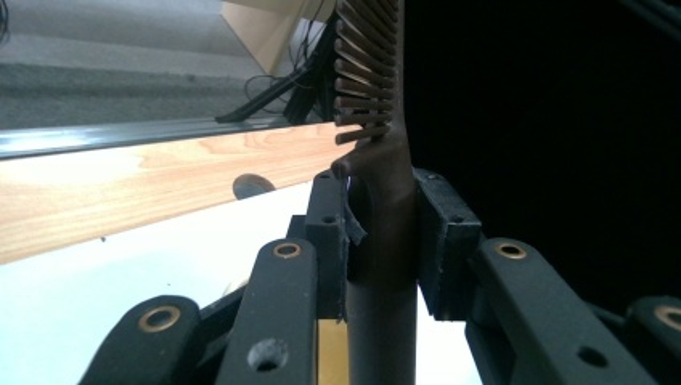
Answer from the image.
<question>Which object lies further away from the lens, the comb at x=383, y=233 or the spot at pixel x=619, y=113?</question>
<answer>the spot at pixel x=619, y=113</answer>
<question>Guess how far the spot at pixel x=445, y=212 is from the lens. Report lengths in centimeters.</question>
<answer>7.9cm</answer>
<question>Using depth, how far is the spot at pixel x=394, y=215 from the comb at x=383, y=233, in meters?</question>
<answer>0.005m</answer>
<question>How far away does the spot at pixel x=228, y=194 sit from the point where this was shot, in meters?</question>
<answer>0.356m</answer>
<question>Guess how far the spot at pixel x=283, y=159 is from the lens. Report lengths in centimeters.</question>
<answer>43.2cm</answer>
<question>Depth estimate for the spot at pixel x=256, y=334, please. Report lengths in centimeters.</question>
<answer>5.1cm</answer>
